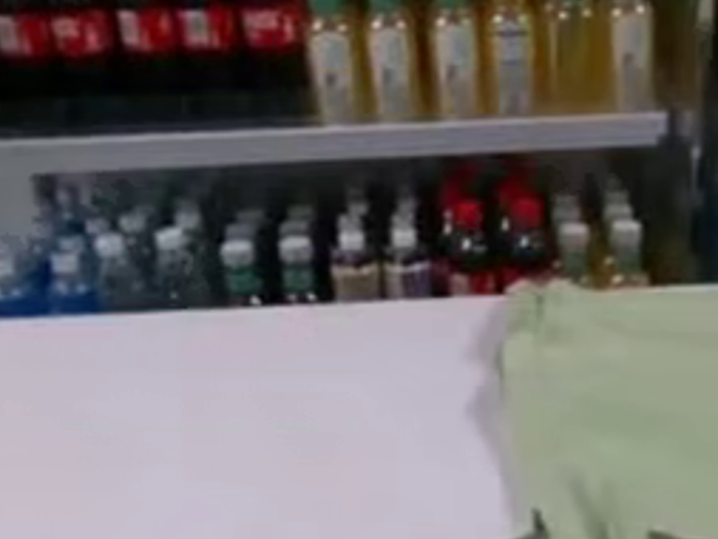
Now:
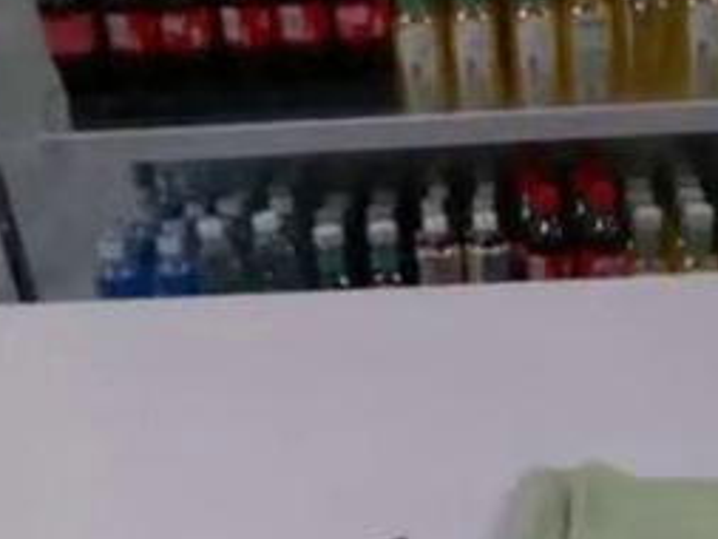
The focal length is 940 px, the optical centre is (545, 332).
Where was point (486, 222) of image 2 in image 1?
[406, 239]
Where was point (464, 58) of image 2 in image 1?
[380, 67]
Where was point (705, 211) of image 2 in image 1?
[633, 228]
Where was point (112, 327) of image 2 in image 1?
out of view
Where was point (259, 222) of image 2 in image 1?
[164, 239]
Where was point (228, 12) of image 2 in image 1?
[126, 15]
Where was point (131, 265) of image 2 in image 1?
[23, 284]
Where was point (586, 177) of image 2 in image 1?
[510, 192]
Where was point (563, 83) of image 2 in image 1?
[484, 95]
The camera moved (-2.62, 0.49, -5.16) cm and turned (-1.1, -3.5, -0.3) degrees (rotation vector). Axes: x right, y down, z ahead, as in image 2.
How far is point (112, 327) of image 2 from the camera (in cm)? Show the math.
Same point in image 1: out of view, so can't triangulate
Depth by eye ≈ 50.0 cm
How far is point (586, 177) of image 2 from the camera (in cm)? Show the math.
Same point in image 1: (510, 192)
Lens distortion: small
Without the rotation = (510, 192) rotated by (1.1, 3.5, 0.3) degrees = (568, 174)
Shift in x = 568 - 586 = -18 px
Pixels from centre = 568 - 545 = 23 px
Depth = (focal length · move right - pixels from centre · move ahead) / shift = (940 · (-2.62) - 23 · (-5.16)) / (-18) = (-2462.8 - (-118.68)) / (-18) = -2344.12 / (-18) = 130.2 cm
